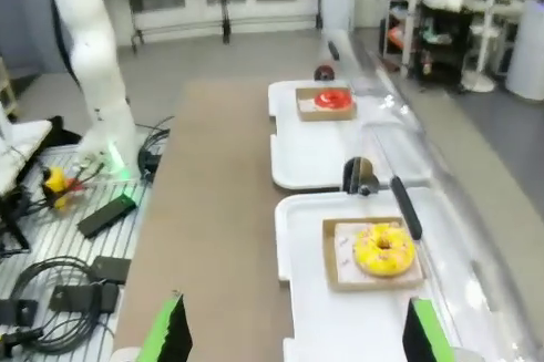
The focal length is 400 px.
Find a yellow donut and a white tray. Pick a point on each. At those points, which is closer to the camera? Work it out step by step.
Yellow donut: at (383, 248), depth ~ 59.5 cm
White tray: at (310, 151), depth ~ 82.6 cm
Comparison: 59.5 < 82.6
Closer to the camera: yellow donut
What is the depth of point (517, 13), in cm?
279.7
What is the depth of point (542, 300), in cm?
144.4
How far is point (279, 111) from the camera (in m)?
0.957
